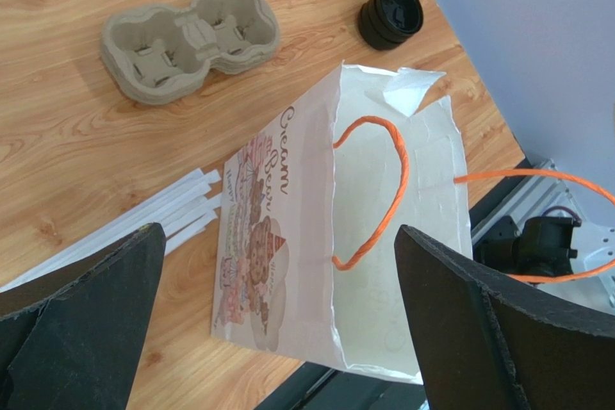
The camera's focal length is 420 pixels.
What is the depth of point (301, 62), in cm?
62.7
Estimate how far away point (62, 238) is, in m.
0.430
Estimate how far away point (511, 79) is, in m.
0.834
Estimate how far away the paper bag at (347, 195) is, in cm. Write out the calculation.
Real size: about 20.8 cm
Opposite edges: (336, 367), (357, 66)
Size in the image = sqrt((357 - 336)^2 + (367 - 66)^2) = 302 px
Depth = focal length * real size / size in the image = 420 * 20.8 / 302 = 28.9 cm
